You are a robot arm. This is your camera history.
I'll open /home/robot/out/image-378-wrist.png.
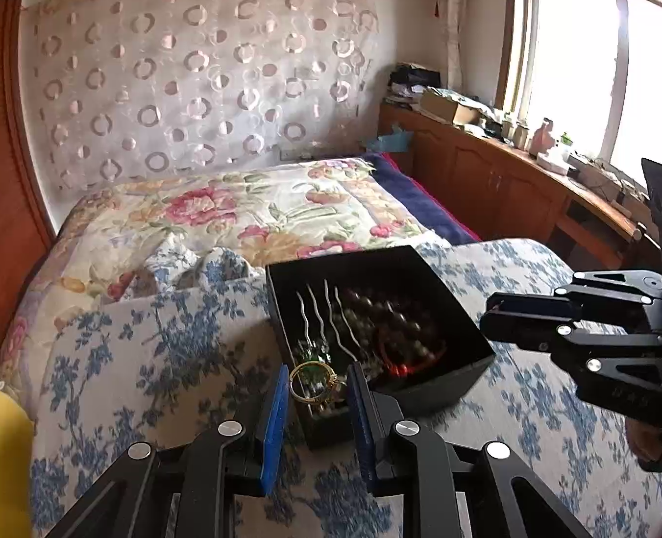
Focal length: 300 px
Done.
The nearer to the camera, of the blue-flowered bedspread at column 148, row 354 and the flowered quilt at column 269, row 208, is the blue-flowered bedspread.
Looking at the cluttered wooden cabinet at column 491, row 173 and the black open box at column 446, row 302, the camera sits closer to the black open box.
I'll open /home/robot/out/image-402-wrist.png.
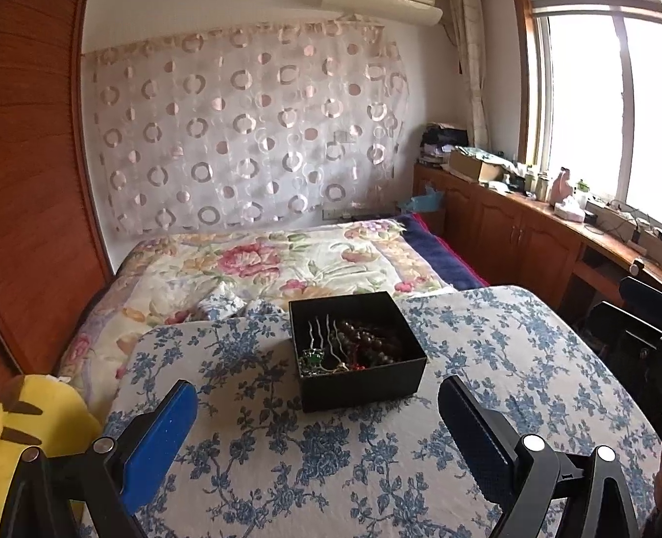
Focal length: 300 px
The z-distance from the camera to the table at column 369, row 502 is 19.7 centimeters.
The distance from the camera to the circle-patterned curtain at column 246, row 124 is 184.1 centimeters.
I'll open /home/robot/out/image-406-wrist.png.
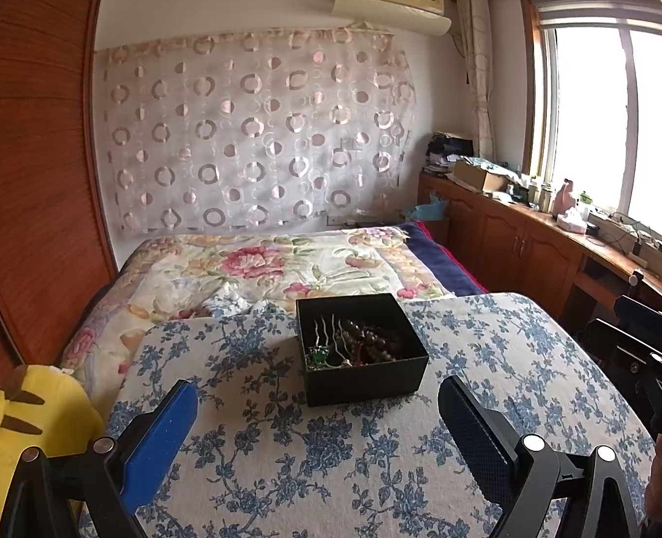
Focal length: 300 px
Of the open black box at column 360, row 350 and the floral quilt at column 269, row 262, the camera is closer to the open black box.
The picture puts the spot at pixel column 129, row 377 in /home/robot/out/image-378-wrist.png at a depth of 19.3 centimeters.
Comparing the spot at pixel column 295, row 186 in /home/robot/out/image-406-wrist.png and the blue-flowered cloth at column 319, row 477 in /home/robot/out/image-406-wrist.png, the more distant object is the spot at pixel column 295, row 186 in /home/robot/out/image-406-wrist.png.
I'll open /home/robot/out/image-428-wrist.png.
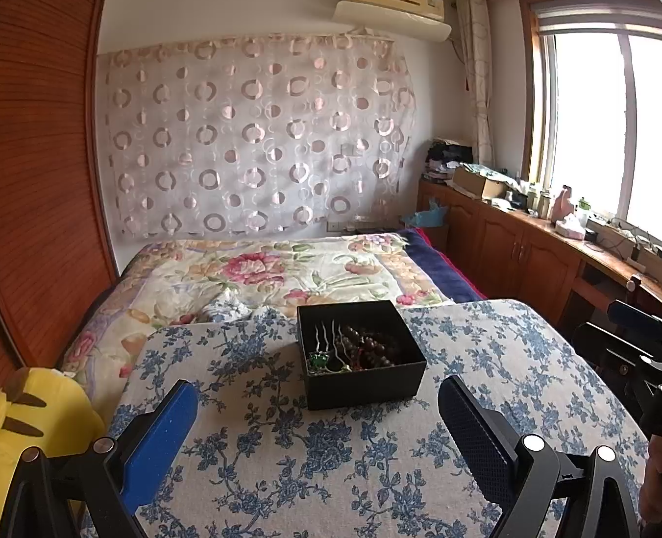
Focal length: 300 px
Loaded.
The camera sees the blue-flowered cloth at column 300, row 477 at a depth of 22.5 centimeters.
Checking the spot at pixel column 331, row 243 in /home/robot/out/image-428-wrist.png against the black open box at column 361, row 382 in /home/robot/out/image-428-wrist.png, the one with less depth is the black open box at column 361, row 382 in /home/robot/out/image-428-wrist.png.
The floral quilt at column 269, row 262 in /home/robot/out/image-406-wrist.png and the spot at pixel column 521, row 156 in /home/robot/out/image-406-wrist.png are 182.3 centimeters apart.
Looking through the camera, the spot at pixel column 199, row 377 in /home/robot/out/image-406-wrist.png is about 32.2 centimeters away.
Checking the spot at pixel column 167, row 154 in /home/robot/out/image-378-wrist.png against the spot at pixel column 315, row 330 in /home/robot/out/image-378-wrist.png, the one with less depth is the spot at pixel column 315, row 330 in /home/robot/out/image-378-wrist.png.
